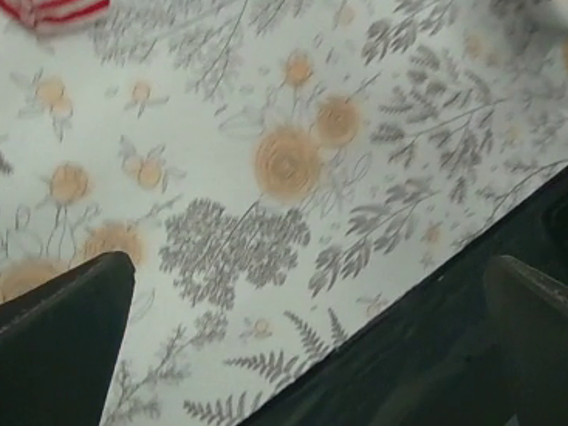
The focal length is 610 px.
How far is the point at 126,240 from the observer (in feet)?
1.01

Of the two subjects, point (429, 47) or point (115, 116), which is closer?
point (115, 116)

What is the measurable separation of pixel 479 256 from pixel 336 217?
0.378 ft

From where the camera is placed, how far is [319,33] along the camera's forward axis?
0.35 meters

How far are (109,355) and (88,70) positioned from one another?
0.647 feet

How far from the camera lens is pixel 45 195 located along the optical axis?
29.2 centimetres

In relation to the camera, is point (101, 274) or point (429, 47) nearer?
point (101, 274)

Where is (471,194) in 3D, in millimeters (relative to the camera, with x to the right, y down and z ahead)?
(126, -13, 402)

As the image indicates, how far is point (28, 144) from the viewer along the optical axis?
0.29 meters

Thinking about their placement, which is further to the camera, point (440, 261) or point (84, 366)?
point (440, 261)

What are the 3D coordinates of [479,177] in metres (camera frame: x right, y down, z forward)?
(0.132, -0.024, 0.405)

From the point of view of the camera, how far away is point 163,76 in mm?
315

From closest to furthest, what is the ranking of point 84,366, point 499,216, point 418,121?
point 84,366
point 418,121
point 499,216

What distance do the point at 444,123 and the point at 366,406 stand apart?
186mm

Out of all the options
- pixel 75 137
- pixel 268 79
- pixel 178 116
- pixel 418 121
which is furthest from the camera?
pixel 418 121

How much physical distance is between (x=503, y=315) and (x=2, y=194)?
23.5 centimetres

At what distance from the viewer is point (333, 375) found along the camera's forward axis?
1.181 feet

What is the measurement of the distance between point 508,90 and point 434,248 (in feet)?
0.42

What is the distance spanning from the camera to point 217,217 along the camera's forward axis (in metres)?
0.33

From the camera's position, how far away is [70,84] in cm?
29.6

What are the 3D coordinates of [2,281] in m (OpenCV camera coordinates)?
(-0.129, 0.031, 0.285)

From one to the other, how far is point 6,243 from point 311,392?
0.18m

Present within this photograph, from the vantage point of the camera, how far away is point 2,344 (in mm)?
93
